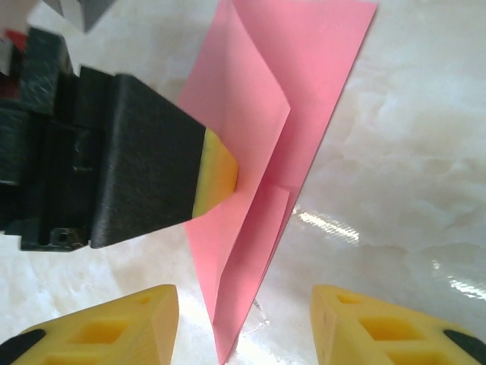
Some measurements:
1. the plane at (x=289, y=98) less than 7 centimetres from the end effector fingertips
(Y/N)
N
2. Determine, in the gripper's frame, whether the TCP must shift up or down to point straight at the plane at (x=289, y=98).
up
